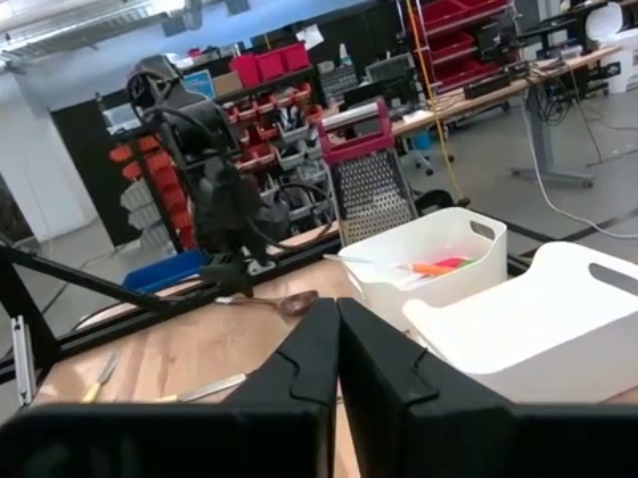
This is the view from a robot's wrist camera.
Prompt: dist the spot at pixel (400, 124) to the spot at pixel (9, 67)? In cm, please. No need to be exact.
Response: roughly 424cm

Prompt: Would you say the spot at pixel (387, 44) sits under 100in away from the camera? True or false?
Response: false

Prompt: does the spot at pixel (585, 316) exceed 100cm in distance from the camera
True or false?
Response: false

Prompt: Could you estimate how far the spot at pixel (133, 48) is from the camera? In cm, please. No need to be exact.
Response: roughly 453cm

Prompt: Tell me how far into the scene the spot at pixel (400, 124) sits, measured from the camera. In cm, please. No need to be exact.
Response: roughly 249cm

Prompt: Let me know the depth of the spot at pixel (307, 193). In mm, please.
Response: roughly 2629mm

